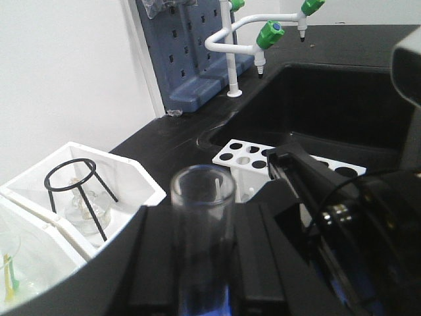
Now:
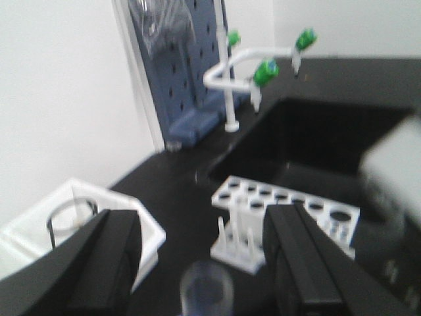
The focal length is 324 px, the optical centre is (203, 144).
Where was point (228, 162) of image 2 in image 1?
[230, 128]
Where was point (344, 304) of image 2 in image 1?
on the gripper
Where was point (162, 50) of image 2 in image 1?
[162, 13]
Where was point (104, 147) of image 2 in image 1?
[103, 112]
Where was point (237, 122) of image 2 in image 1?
[240, 89]
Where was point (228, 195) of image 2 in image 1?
[230, 157]
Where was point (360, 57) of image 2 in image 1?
[368, 24]
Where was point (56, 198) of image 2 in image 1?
[54, 159]
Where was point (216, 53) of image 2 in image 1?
[218, 18]
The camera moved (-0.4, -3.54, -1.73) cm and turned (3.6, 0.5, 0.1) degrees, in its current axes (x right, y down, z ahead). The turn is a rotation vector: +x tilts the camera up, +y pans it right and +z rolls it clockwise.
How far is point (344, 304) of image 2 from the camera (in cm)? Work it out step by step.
Match in image 1: it moves with the camera, so can't triangulate
Depth by eye: about 7.2 cm
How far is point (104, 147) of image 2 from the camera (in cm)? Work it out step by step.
Match in image 1: (103, 112)
Lens distortion: small
Corrected for the turn = (103, 112) rotated by (-3.6, -0.5, -0.1) degrees = (100, 133)
Shift in y = 133 - 147 = -14 px
Pixels from centre = 133 - 144 = -11 px
Depth = (focal length * move down - pixels from centre * move ahead) / shift = (324 * (-3.54) - (-11) * (-1.73)) / (-14) = (-1146.96 - 19.03) / (-14) = -1165.99 / (-14) = 83.3 cm
